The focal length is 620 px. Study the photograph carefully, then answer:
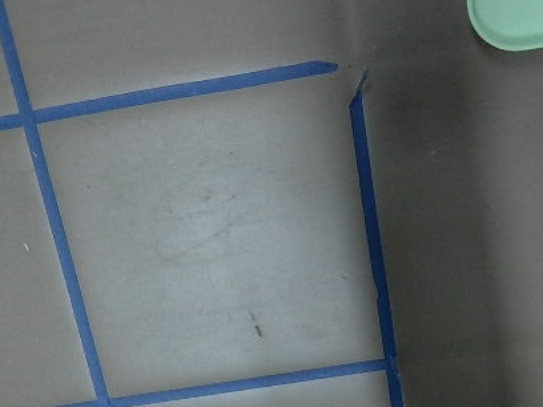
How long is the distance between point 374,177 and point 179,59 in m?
0.171

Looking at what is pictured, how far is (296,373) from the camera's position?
521 mm

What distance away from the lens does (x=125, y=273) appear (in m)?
0.513

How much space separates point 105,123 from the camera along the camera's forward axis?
487 mm

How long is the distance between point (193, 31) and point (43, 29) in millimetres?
111

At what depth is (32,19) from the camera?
47.4 centimetres

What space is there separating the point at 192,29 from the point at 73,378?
30.7 centimetres

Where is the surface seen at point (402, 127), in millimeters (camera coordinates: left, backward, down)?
(-99, -468, -58)

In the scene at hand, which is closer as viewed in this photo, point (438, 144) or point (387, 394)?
point (438, 144)

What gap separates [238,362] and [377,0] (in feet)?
1.009

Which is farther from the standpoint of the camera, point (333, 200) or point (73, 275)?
point (73, 275)

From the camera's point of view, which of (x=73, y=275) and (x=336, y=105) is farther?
(x=73, y=275)

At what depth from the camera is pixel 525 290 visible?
0.488 m

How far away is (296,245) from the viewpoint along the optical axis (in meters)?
0.495

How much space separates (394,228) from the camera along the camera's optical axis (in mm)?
485

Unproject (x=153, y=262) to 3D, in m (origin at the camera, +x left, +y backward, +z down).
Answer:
(0.094, -0.509, 0.048)

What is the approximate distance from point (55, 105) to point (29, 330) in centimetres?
19.0

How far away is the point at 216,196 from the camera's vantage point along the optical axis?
49.1cm

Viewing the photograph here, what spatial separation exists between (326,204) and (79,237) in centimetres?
20.0

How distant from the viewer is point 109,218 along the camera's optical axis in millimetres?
503

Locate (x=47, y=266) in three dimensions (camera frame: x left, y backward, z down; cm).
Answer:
(18.1, -51.8, 5.2)
